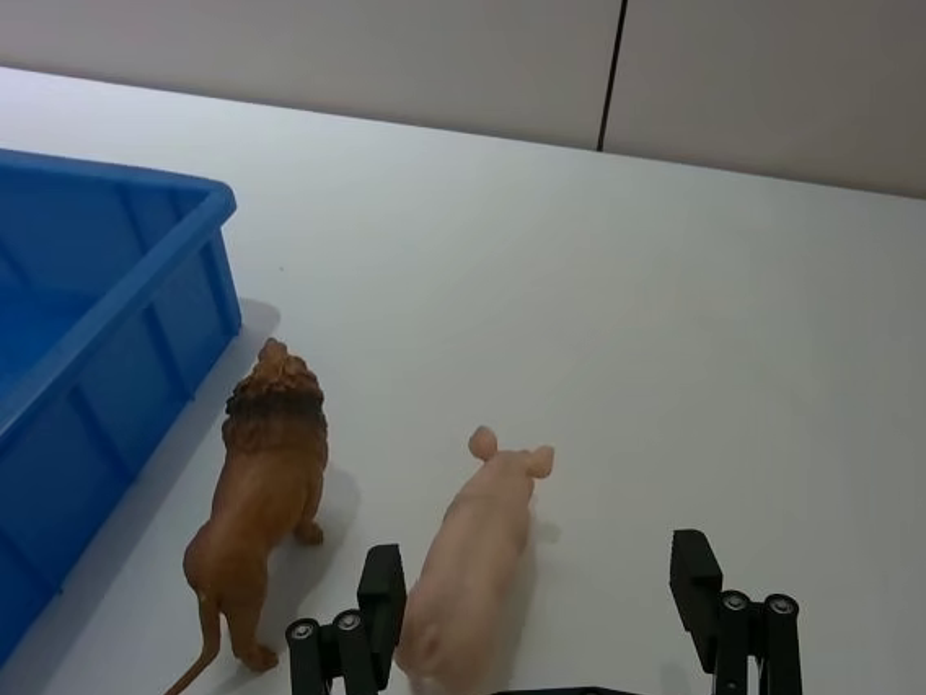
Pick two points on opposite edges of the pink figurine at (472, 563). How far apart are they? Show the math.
Actual size: about 2.8 cm
Edges: (429, 550), (512, 576)
Size in the image = sqrt((512 - 429)^2 + (576 - 550)^2) = 87 px
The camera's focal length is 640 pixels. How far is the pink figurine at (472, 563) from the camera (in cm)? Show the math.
Distance from the camera = focal length * actual size / size in the image = 640 * 2.8 / 87 = 20.6 cm
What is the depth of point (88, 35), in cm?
49.5
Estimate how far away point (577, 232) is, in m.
0.414
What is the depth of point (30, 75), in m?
0.501
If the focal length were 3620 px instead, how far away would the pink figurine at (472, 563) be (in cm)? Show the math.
Distance from the camera = focal length * actual size / size in the image = 3620 * 2.8 / 87 = 116.5 cm
